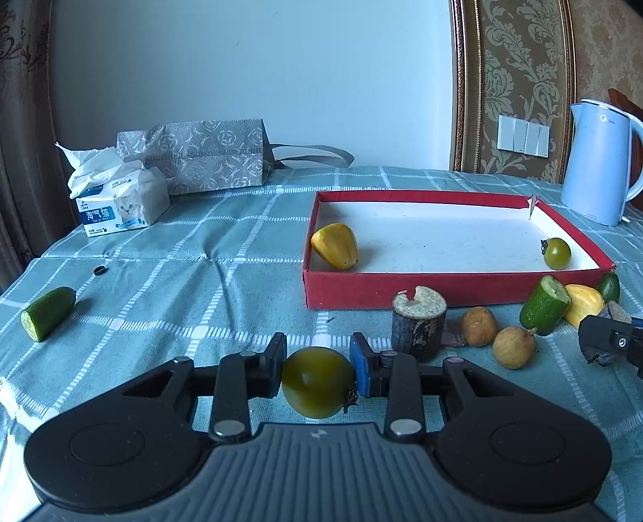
If the green tomato located at (557, 252) is going to bump into the yellow fruit located at (333, 241) by moving sideways, it has to move which way in the picture, left or right?
[A] left [B] right
A
If the yellow fruit located at (333, 241) were pushed sideways until it fit snugly against the green tomato located at (557, 252), which way would it travel in the photo, left or right?
[A] right [B] left
A
